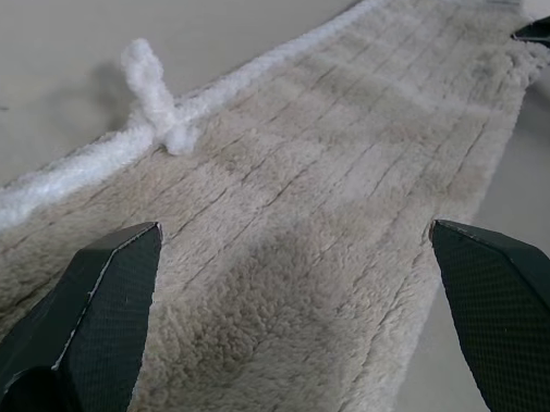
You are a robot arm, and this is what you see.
### Please report the distance between the lens and the spot at <368, 47>. Give it in centimetres. Format: JSON
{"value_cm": 22.9}

### Please report the distance between the lens and the spot at <191, 276>. Give it in centimetres. Format: JSON
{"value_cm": 11.3}

### Please report the distance between the lens and the spot at <221, 229>. Give it in centimetres. Format: JSON
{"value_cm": 12.5}

